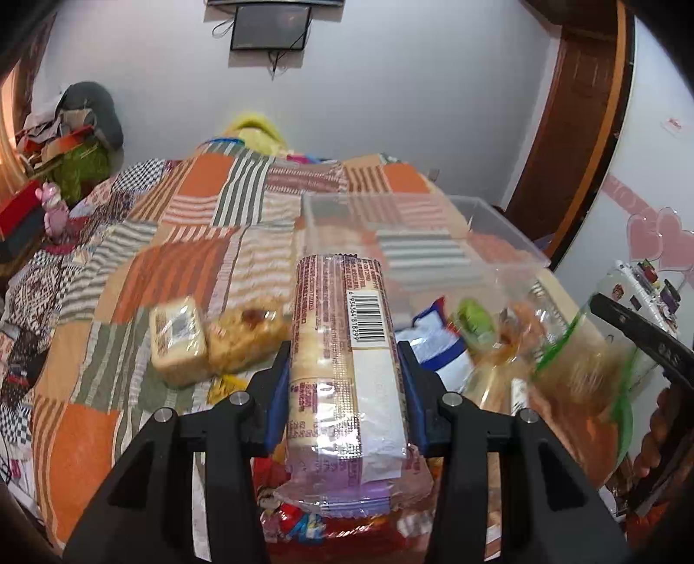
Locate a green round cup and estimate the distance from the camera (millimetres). I can't see the green round cup here.
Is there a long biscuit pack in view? yes
